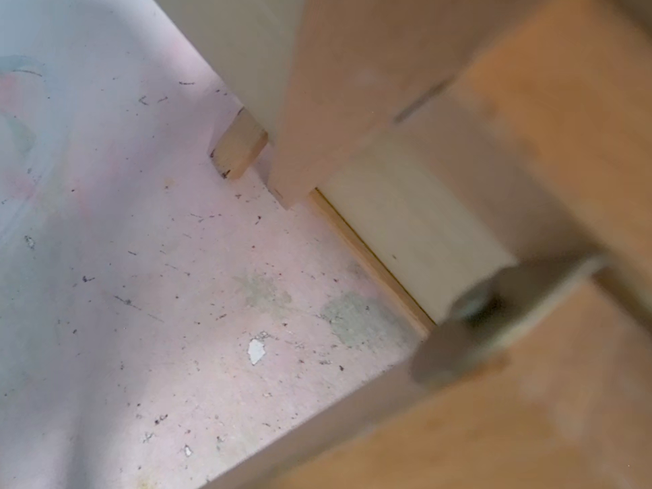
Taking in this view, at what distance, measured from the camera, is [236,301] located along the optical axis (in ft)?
0.812

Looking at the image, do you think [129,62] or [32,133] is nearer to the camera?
[32,133]

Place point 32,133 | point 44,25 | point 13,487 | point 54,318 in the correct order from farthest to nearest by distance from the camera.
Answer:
point 44,25, point 32,133, point 54,318, point 13,487

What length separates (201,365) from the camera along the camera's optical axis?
0.752 ft

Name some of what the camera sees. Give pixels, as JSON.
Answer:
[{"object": "metal bracket", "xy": [500, 314]}]

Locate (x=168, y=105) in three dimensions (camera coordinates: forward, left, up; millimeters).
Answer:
(274, 101, 82)

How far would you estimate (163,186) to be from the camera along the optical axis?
0.255 m

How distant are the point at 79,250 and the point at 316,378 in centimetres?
14.6

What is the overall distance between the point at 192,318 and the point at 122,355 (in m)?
0.041

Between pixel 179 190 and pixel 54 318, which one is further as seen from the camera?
pixel 179 190

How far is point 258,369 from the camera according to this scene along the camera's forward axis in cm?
23.9

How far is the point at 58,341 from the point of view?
207mm

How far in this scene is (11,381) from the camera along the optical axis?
193 millimetres

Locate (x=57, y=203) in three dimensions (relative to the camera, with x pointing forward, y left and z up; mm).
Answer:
(230, 152, 22)

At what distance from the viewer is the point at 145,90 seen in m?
0.272

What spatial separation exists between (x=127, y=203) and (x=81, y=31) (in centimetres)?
11.9

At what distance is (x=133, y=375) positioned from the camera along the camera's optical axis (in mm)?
215

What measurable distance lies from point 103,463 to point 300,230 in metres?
0.159
